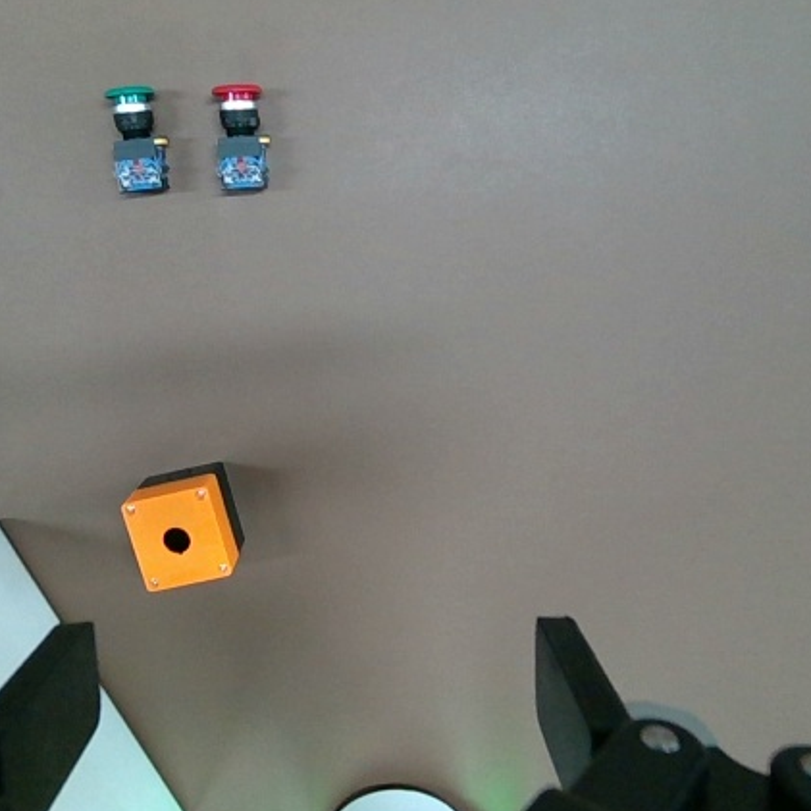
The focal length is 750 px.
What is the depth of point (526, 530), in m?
0.659
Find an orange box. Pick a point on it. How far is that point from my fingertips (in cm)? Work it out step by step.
Where the fingertips would meet: pixel (317, 632), depth ~ 16.4 cm
Orange box: pixel (180, 513), depth ~ 59.5 cm
Ahead = object depth - fingertip depth = 59.5 - 16.4 = 43.1 cm
Right of the fingertips ~ -13.8 cm
Down from the fingertips ~ 6.2 cm
Straight-line distance = sqrt(ahead**2 + right**2 + down**2) = sqrt(43.1**2 + (-13.8)**2 + 6.2**2) = 45.7 cm
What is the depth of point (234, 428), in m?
0.646
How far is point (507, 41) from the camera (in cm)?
57.6
